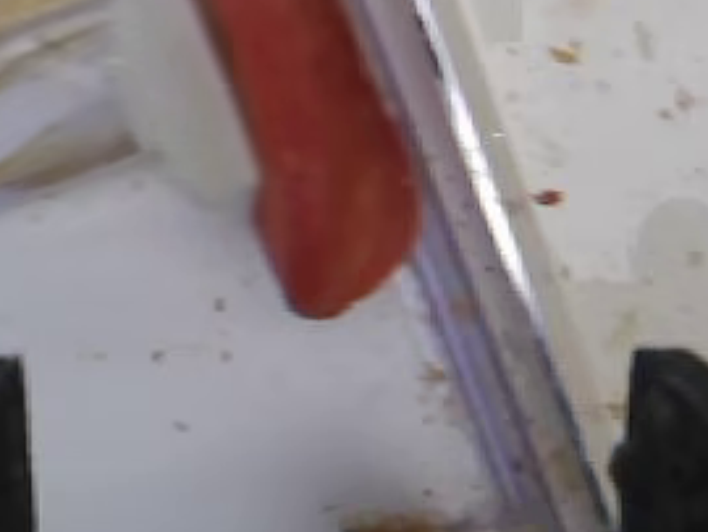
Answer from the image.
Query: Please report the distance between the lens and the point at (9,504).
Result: approx. 11.3 centimetres
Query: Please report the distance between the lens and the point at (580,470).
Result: approx. 28.6 centimetres
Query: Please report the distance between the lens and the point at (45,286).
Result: approx. 27.0 centimetres
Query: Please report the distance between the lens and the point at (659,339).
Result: approx. 27.8 centimetres
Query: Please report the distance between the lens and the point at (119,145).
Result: approx. 26.0 centimetres
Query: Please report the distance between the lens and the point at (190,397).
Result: approx. 28.0 centimetres
